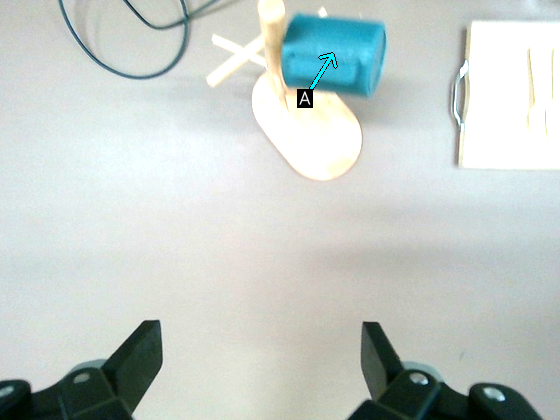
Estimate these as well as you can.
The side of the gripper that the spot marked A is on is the right.
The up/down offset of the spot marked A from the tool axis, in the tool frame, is 20.7 centimetres up.
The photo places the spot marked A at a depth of 34.2 centimetres.
